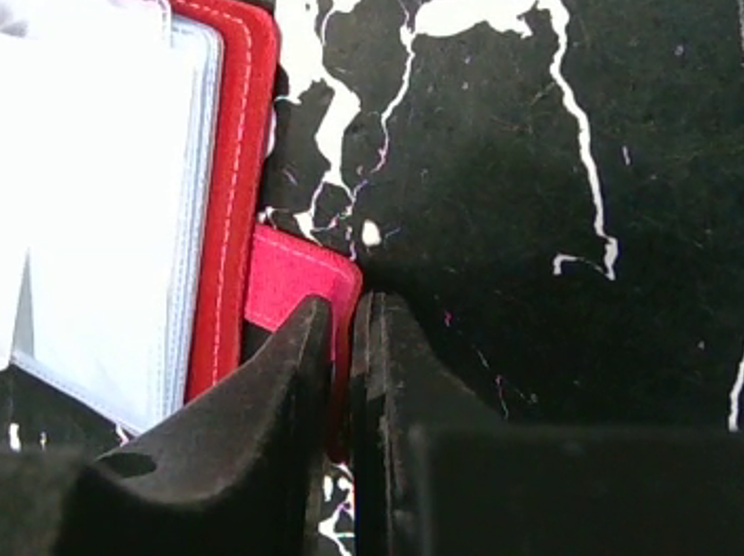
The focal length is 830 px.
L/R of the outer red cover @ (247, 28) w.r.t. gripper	left
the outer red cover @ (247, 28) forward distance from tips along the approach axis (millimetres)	35
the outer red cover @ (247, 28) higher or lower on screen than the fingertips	higher
